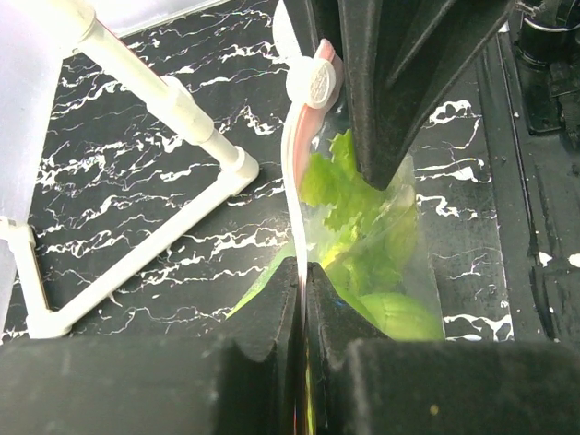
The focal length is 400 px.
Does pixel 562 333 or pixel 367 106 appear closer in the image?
pixel 367 106

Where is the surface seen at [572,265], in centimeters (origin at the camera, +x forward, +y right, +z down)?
(34.5, 25.5, 4.4)

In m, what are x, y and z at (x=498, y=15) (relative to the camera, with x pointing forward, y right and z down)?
(0.132, 0.071, -0.069)

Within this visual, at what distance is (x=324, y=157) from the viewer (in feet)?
0.47

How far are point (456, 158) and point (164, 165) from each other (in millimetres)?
395

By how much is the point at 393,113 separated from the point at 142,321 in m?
0.48

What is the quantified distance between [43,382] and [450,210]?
41.3 centimetres

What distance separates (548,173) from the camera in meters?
0.38

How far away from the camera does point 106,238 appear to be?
0.59 m

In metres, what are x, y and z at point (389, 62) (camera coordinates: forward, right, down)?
(0.124, 0.031, -0.049)

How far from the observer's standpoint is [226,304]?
0.48 meters

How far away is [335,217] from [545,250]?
0.30 meters

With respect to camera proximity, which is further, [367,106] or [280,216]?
[280,216]

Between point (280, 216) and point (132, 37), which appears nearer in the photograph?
point (280, 216)

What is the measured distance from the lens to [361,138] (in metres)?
0.13

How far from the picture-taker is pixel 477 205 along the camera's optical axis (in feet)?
1.29

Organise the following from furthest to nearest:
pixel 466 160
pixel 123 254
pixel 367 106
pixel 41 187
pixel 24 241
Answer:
pixel 41 187 → pixel 24 241 → pixel 123 254 → pixel 466 160 → pixel 367 106

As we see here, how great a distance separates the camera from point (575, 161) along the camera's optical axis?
367 millimetres

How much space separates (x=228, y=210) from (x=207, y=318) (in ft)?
0.45

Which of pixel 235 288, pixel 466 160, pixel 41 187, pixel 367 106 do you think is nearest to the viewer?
pixel 367 106

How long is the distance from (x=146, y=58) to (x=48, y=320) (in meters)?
0.43

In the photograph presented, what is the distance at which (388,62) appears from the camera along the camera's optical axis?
0.406ft

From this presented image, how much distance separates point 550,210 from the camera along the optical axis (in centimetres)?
36.5
